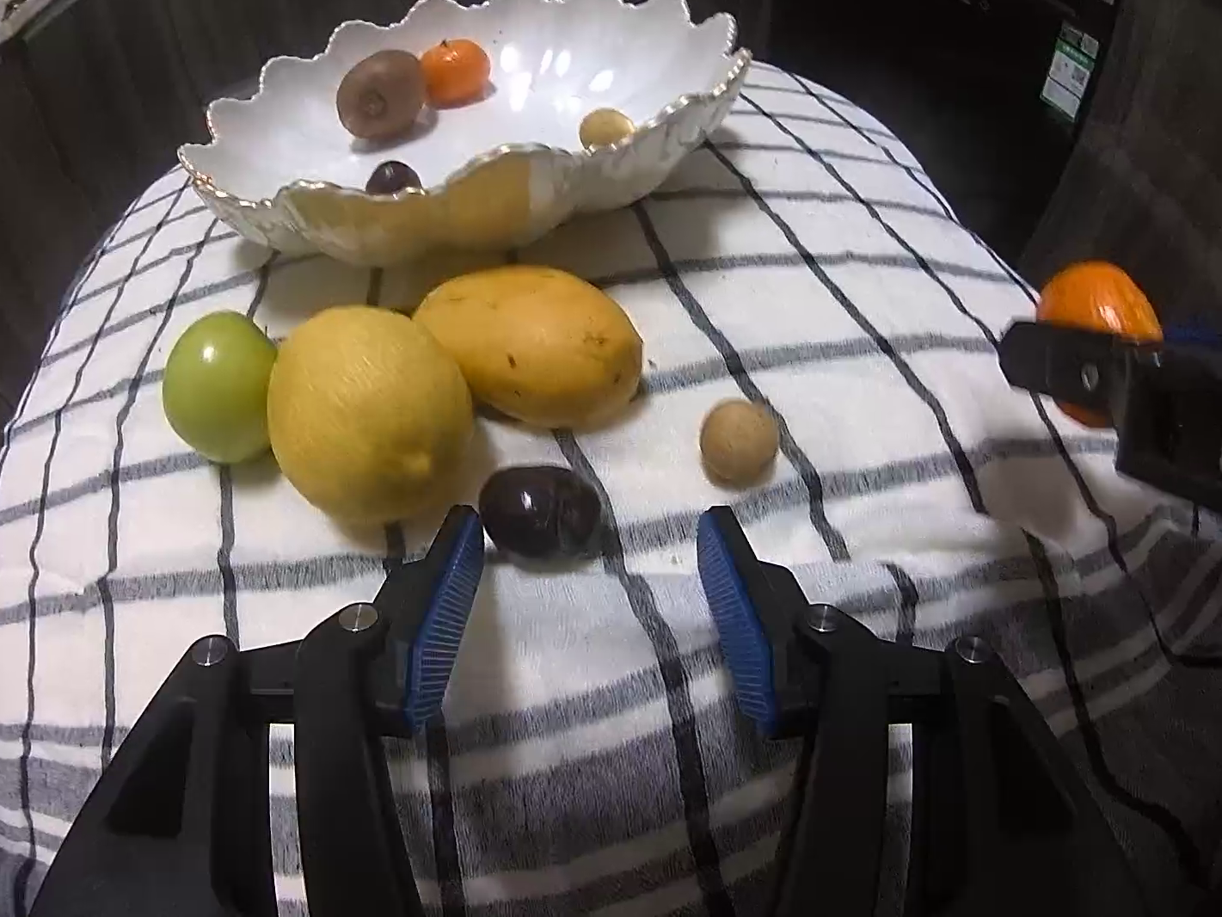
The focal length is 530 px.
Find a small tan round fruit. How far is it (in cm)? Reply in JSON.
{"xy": [738, 441], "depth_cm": 13.5}
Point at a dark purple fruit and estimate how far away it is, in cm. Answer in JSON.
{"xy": [540, 501], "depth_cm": 11.6}
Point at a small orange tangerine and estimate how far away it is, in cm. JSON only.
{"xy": [456, 70], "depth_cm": 28.2}
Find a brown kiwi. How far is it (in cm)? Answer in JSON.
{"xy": [380, 90], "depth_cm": 24.2}
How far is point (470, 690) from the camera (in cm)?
11.0
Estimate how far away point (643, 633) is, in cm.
11.7
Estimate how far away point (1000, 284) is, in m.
0.20
